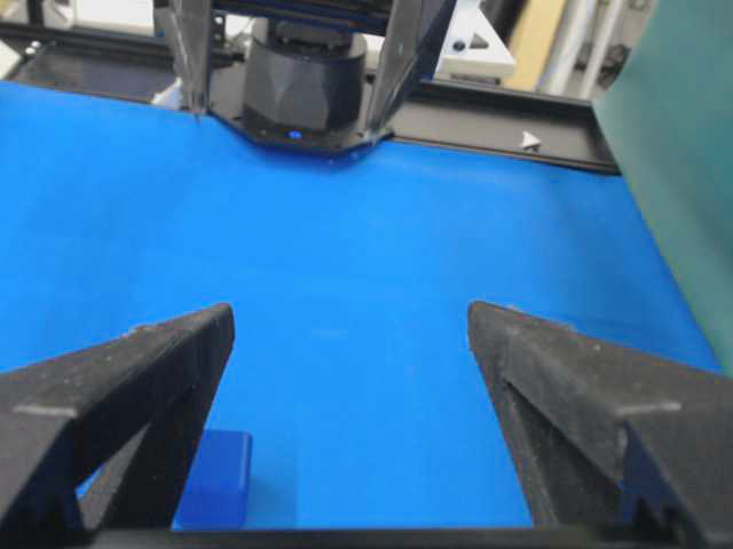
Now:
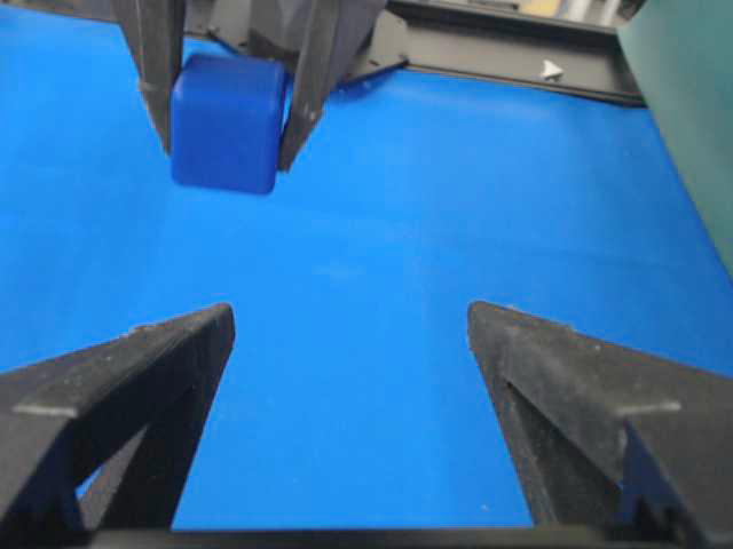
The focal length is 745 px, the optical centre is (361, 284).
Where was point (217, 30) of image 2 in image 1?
[212, 105]
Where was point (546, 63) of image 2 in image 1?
[525, 134]
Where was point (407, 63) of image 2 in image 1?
[392, 135]
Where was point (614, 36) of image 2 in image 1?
[589, 108]
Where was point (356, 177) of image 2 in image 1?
[345, 243]
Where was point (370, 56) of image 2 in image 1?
[357, 129]
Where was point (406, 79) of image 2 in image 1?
[392, 150]
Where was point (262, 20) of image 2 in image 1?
[254, 94]
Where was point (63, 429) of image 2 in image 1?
on the gripper
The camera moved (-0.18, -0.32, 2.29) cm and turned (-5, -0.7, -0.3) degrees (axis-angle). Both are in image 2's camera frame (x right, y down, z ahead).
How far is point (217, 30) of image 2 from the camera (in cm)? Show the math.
In image 1: (212, 105)
Lens distortion: small
Without the rotation = (212, 105) rotated by (5, 0.7, 0.3) degrees = (219, 34)
Parallax in y = 34 - 30 = 4 px, too small to triangulate
Depth ≈ 72.8 cm
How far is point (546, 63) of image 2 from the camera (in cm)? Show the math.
In image 1: (525, 134)
Lens distortion: small
Without the rotation = (525, 134) rotated by (5, 0.7, 0.3) degrees = (539, 65)
Parallax in x = 539 - 546 = -7 px, too small to triangulate
Depth ≈ 82.0 cm
